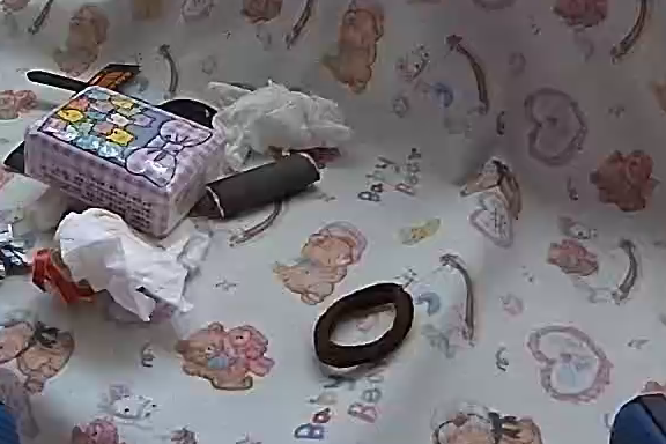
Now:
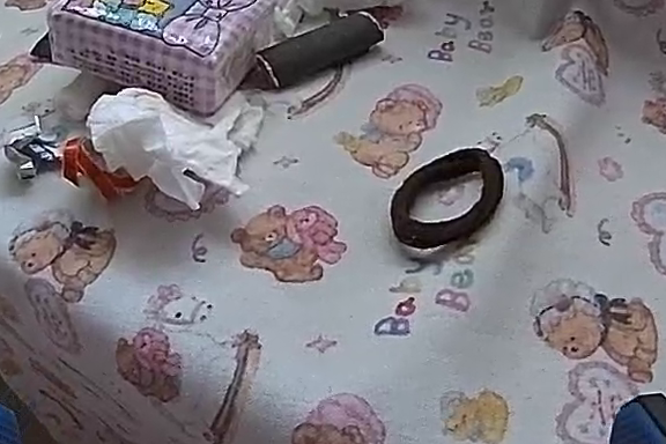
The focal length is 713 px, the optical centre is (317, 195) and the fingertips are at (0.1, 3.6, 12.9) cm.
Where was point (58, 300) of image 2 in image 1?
[21, 389]
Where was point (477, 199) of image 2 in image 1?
[389, 328]
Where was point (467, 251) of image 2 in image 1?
[378, 371]
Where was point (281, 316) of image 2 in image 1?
[215, 417]
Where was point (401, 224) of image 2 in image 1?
[323, 346]
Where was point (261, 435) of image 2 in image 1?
out of view
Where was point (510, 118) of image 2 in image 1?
[426, 256]
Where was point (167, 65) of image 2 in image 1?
[127, 191]
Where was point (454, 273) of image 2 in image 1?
[366, 390]
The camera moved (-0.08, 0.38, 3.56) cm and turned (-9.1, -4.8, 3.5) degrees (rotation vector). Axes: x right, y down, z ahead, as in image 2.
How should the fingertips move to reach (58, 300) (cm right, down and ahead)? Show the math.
Match in image 1: (21, 389)
Lens distortion: too large to triangulate
Depth by eye ≈ 20.8 cm
Right of the camera ≈ -8.0 cm
Down from the camera ≈ 3.2 cm
Offset = (right, down, depth) - fingertips = (-8.0, 3.2, 20.8) - (0.1, 3.6, 12.9) = (-8.1, -0.4, 7.9) cm
Between the fingers? no
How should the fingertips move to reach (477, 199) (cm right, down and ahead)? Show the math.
Match in image 1: (389, 328)
Lens distortion: small
With the camera's turn undone = (389, 328) rotated by (9.1, 4.8, -3.5) degrees = (453, 208)
Parallax in x = 453 - 477 = -24 px
Pixels from centre = 453 - 317 = 136 px
Depth = (focal length * move right - pixels from centre * move ahead) / parallax = (713 * (-0.08) - 136 * 3.56) / (-24) = (-57.04 - 484.16) / (-24) = -541.2 / (-24) = 22.6 cm
Right of the camera = (x - centre x) * depth / focal length = (477 - 317) * 22.6 / 713 = 5.1 cm
Down from the camera = (y - centre y) * depth / focal length = (199 - 195) * 22.6 / 713 = 0.1 cm
Offset = (right, down, depth) - fingertips = (5.1, 0.1, 22.6) - (0.1, 3.6, 12.9) = (5.0, -3.5, 9.7) cm
Between the fingers? no
